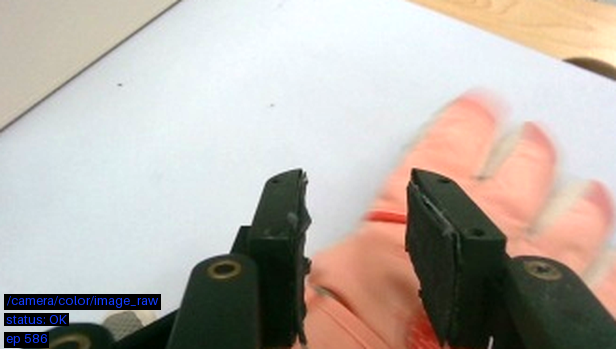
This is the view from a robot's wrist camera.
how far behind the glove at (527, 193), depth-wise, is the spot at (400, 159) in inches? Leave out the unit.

1.2

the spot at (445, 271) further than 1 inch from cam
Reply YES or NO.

YES.

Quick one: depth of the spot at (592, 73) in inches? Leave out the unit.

9.4

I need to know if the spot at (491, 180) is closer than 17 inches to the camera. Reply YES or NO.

YES.

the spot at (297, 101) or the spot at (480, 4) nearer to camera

spot at (297, 101)

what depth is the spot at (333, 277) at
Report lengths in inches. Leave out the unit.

7.0

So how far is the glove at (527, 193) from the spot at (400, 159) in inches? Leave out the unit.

2.6

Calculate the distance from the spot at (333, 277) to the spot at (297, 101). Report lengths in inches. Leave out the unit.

4.8

